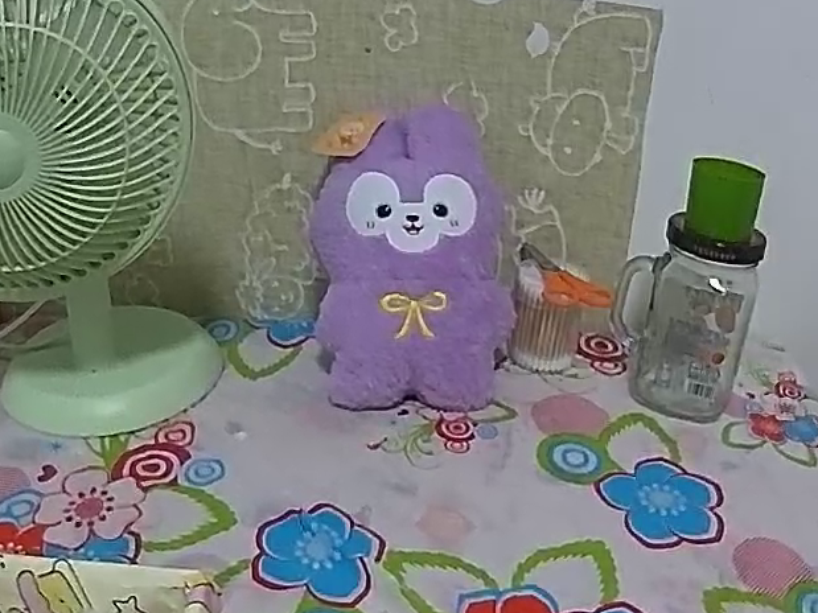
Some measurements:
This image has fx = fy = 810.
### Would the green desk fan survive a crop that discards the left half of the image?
No.

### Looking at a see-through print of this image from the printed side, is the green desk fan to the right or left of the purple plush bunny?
Left.

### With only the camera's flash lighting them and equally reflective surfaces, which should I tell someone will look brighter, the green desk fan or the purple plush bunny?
The green desk fan.

